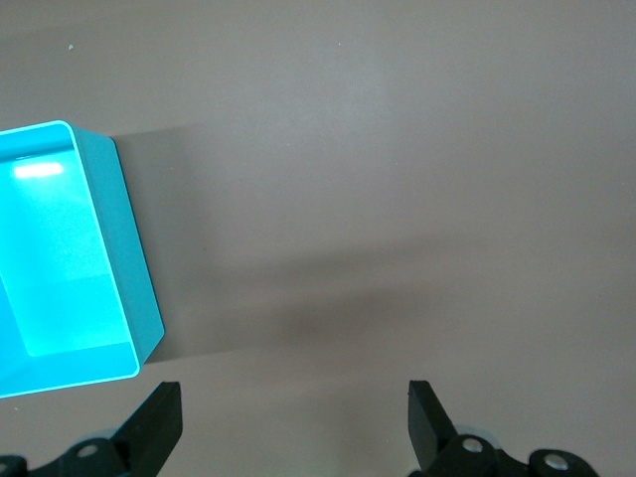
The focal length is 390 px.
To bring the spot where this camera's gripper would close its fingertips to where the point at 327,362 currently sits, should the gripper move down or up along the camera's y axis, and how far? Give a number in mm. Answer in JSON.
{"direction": "down", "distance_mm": 120}

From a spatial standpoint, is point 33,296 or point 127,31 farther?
point 33,296

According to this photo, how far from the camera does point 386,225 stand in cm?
54.5

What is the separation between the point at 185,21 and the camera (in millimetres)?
497

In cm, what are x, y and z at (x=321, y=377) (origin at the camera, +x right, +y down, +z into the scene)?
(0.1, 20.8, 59.4)

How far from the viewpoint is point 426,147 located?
0.523m

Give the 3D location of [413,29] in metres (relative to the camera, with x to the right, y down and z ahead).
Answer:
(0.120, -0.276, 0.493)

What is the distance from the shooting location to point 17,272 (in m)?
0.568

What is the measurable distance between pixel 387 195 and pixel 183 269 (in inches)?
12.35

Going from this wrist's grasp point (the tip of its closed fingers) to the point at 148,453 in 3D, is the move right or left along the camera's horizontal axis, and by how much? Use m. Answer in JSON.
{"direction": "left", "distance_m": 0.045}

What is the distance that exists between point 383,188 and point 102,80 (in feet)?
1.332

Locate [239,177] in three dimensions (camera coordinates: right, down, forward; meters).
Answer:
(-0.113, -0.091, 0.536)

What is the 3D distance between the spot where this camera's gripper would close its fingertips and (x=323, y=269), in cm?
39.7

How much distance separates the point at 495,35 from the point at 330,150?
25.7 centimetres

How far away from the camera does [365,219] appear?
1.785 feet

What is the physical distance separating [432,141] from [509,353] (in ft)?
1.110

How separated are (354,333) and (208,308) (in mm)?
222

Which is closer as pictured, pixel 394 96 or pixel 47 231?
pixel 394 96

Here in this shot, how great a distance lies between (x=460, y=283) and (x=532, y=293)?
10.7 cm

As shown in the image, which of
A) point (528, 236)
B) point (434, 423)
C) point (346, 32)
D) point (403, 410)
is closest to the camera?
point (434, 423)

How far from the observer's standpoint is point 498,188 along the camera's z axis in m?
0.531

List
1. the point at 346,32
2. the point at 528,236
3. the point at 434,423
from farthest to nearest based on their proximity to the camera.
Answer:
the point at 528,236
the point at 346,32
the point at 434,423

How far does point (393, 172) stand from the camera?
1.740ft

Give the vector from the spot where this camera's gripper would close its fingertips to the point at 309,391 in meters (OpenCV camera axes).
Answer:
(-0.008, 0.169, 0.435)

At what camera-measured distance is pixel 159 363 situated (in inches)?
23.45

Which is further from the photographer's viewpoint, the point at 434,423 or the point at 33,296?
the point at 33,296

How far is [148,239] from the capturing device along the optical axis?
1.826 ft
